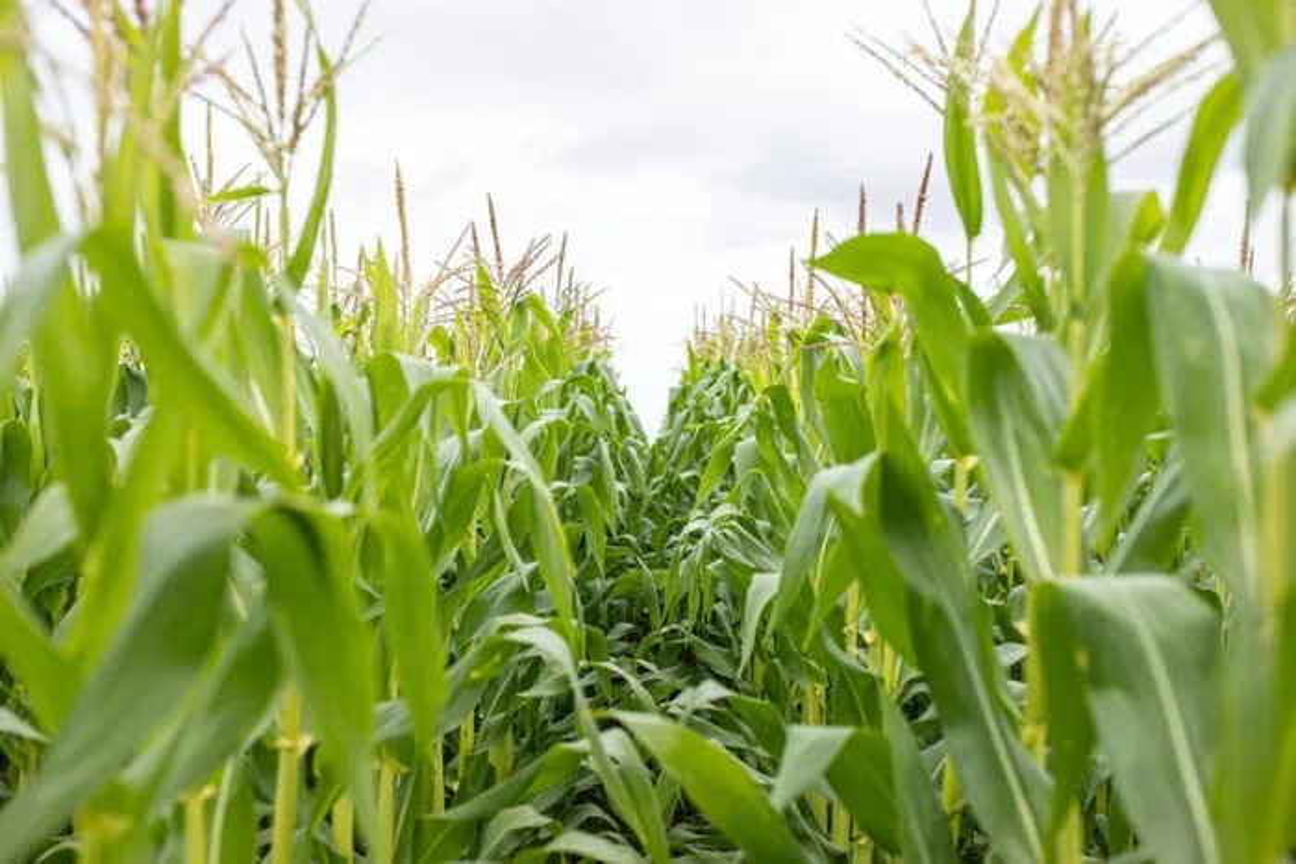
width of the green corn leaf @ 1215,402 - 0.1 meters
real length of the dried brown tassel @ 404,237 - 0.3 meters
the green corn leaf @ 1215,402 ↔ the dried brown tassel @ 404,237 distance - 1.8 meters
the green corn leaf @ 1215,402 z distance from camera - 1.6 meters
